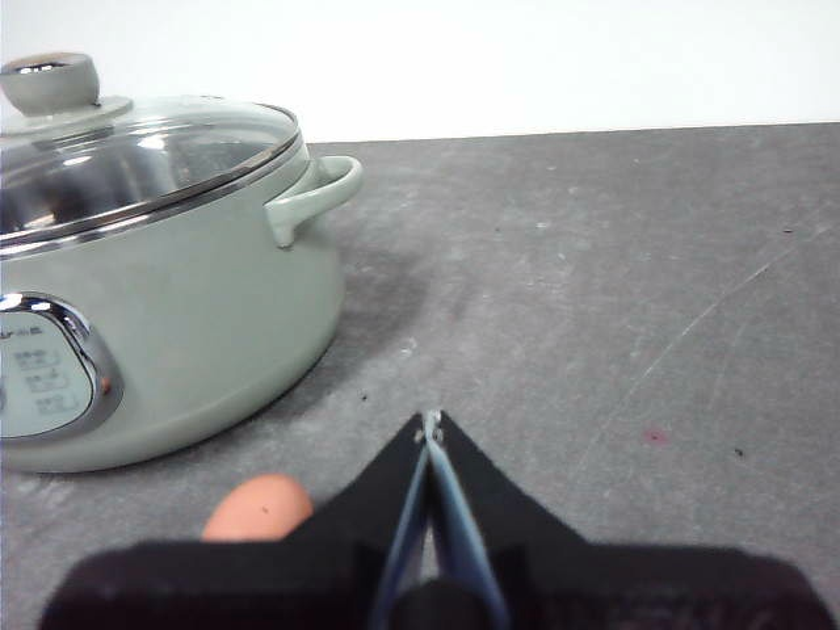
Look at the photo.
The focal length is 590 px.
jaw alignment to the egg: 69 mm left, then 87 mm down
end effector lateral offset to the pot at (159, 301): 121 mm left
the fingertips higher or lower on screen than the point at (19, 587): higher
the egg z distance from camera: 238 mm
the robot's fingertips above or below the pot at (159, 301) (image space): below
